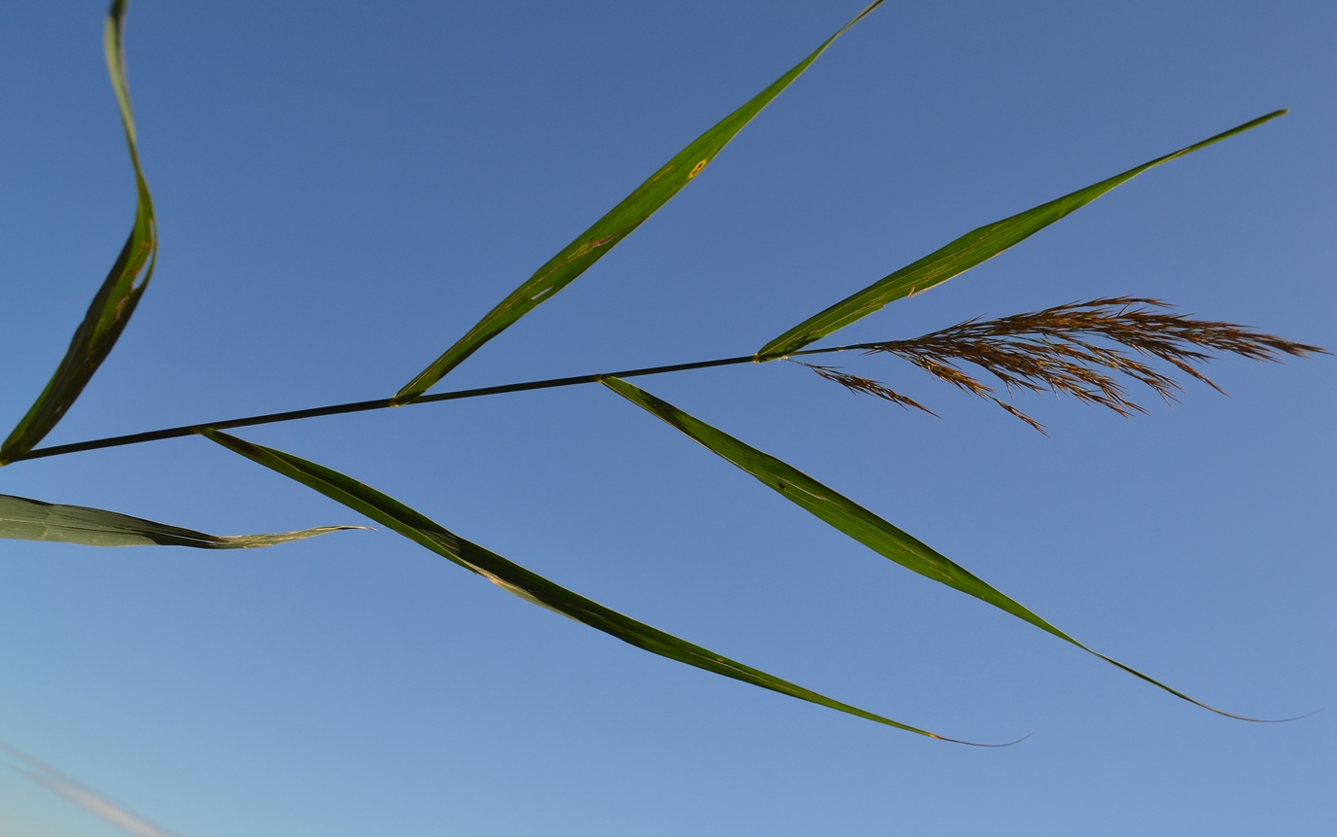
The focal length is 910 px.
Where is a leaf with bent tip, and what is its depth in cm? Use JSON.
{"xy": [521, 575], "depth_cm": 44.1}
